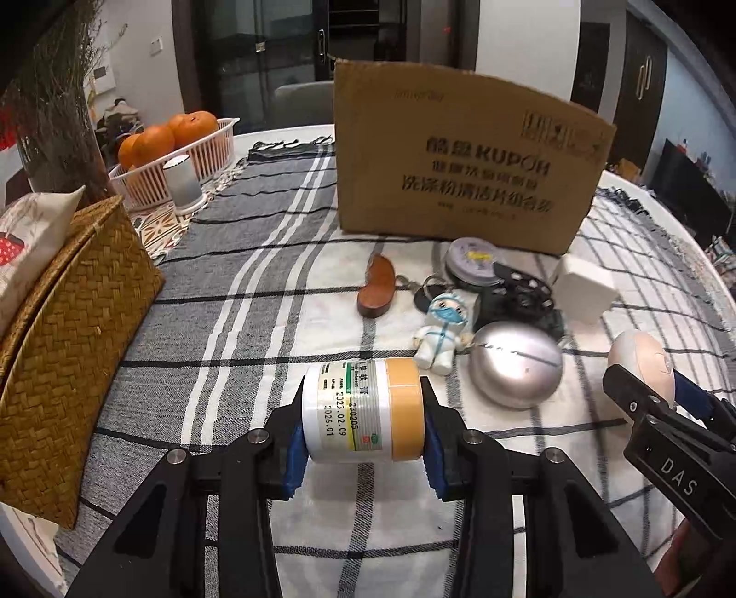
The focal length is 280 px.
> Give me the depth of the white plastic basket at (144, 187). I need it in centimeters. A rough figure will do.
Depth: 29 centimeters.
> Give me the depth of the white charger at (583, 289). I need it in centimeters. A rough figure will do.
Depth: 17 centimeters.
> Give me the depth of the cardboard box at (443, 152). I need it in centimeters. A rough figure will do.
Depth: 18 centimeters.
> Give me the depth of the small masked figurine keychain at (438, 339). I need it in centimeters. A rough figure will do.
Depth: 16 centimeters.
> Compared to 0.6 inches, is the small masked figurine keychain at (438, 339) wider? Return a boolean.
True
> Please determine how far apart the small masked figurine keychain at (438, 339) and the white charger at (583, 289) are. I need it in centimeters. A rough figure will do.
Just about 13 centimeters.
